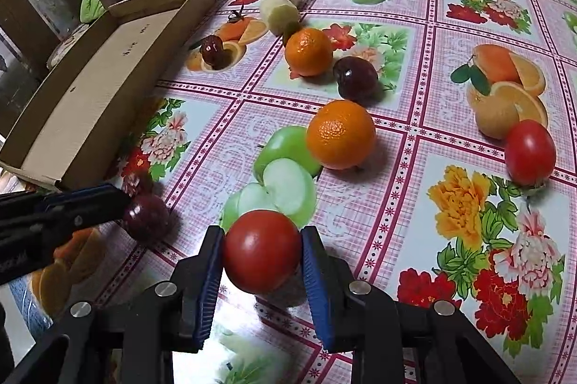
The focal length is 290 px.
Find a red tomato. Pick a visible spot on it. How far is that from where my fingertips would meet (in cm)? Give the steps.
Where the fingertips would meet: at (262, 239), depth ≈ 12.9 cm
Red tomato: at (264, 242), depth ≈ 10.4 cm
Ahead = object depth - fingertip depth = 10.4 - 12.9 = -2.5 cm
Right of the fingertips ≈ 0.0 cm
Down from the fingertips ≈ -0.6 cm
Total distance = sqrt(ahead^2 + right^2 + down^2) = sqrt((-2.5)^2 + 0.0^2 + (-0.6)^2) = 2.6 cm
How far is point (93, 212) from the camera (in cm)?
14.5
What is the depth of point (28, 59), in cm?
218.3
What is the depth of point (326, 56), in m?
0.18
